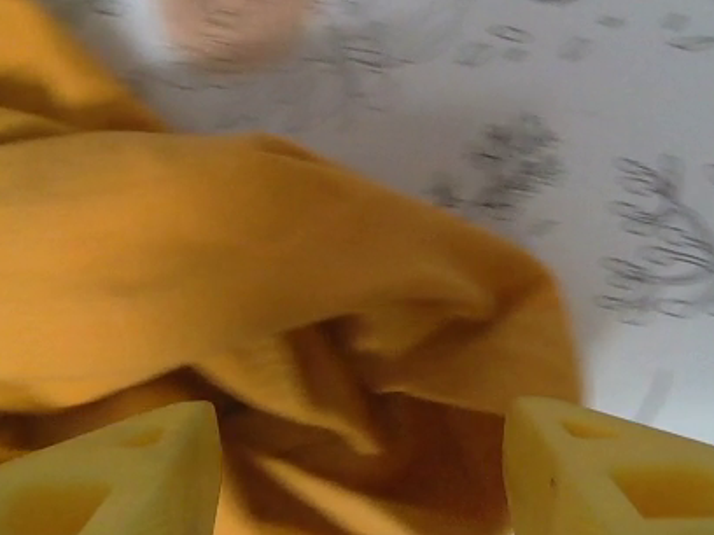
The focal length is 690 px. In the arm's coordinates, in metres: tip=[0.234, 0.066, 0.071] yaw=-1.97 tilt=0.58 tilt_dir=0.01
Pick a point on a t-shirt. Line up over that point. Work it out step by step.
T-shirt: pixel (366, 347)
Where the gripper would land: (410, 373)
Offset right in the picture ≈ -0.009 m
Offset up in the picture ≈ 0.005 m
Picture right, in the arm's axes = (cos(yaw), sin(yaw)) = (cos(-1.97), sin(-1.97)) = (-0.389, -0.921)
Picture up, in the arm's axes = (-sin(yaw), cos(yaw)) = (0.921, -0.389)
Move = offset right × picture right + offset up × picture up = -0.009 × (-0.389, -0.921) + 0.005 × (0.921, -0.389) = (0.008, 0.006) m
Target = tip + move = (0.234, 0.066) + (0.008, 0.006) = (0.242, 0.072) m
Distance to move = √(0.008² + 0.006²) = 0.010 m
Lined up to begin with (within 0.02 m)? 0.010 < 0.02, so yes
